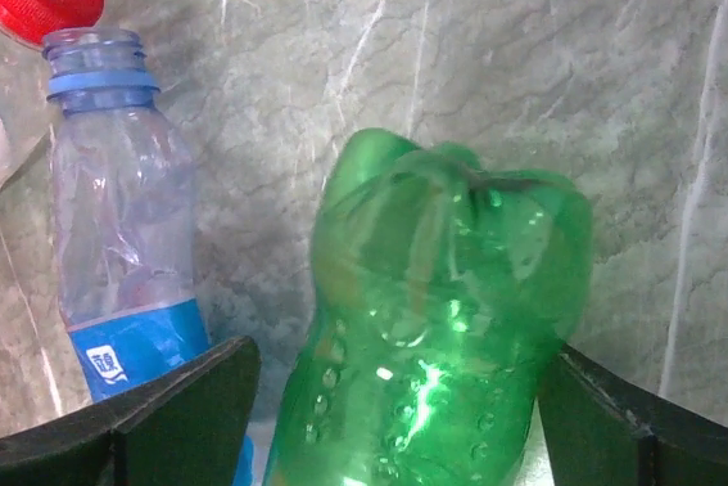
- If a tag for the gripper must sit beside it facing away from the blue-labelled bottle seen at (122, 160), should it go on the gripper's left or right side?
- Right
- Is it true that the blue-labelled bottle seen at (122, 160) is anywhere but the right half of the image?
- Yes
